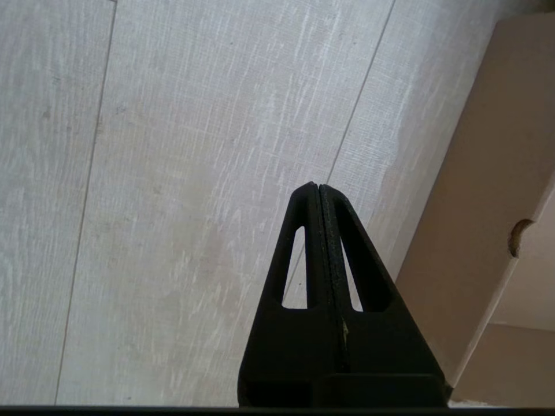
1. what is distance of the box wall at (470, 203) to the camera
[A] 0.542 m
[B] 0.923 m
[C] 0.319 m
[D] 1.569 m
[C]
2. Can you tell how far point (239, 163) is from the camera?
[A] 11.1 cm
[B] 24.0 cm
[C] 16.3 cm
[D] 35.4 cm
[D]
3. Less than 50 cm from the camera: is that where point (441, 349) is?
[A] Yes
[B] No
[A]
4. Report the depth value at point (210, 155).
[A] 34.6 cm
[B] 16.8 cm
[A]
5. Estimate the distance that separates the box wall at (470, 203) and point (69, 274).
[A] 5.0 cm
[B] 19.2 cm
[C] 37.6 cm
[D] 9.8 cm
[C]
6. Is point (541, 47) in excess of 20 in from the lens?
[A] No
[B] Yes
[A]
